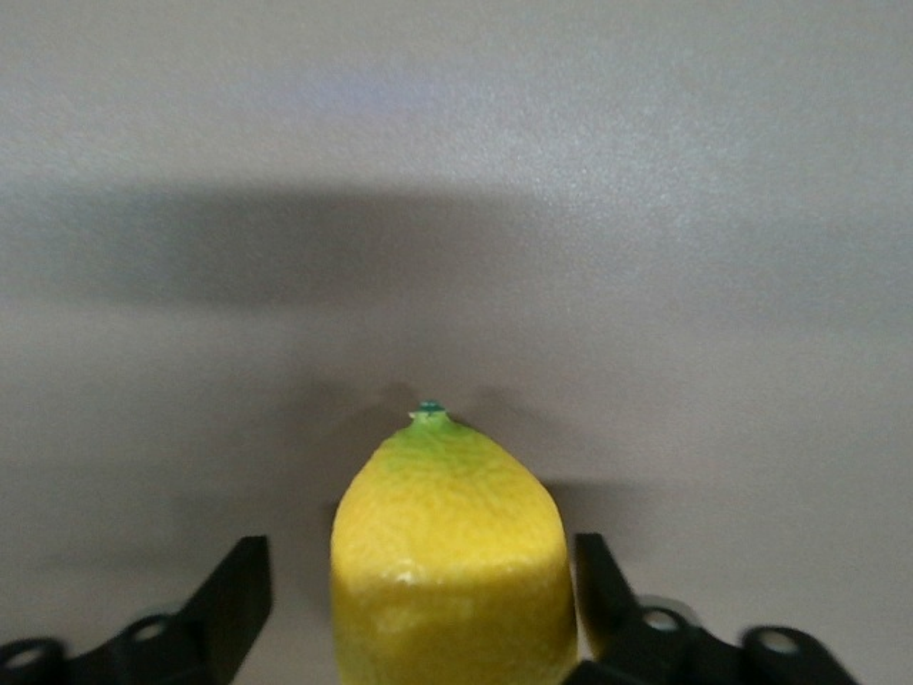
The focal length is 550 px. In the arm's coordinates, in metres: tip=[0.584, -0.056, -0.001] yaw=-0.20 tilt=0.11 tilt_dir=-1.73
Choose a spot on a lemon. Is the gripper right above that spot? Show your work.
Lemon: at (451, 570)
Spot straight below the gripper: (424, 538)
Offset right in the picture ≈ 0.009 m
Offset up in the picture ≈ 0.027 m (measured in the arm's xy plane; from this camera angle, the point appears below the landing spot)
Picture right, in the arm's axes = (cos(yaw), sin(yaw)) = (cos(-0.20), sin(-0.20)) = (0.980, -0.199)
Picture up, in the arm's axes = (-sin(yaw), cos(yaw)) = (0.199, 0.980)
Move = offset right × picture right + offset up × picture up = 0.009 × (0.980, -0.199) + 0.027 × (0.199, 0.980) = (0.014, 0.025) m
Goal = tip + move = (0.584, -0.056) + (0.014, 0.025) = (0.598, -0.031) m
Length of the move = √(0.014² + 0.025²) = 0.029 m
Lined up (within 0.02 m)? 0.029 ≥ 0.02, so no
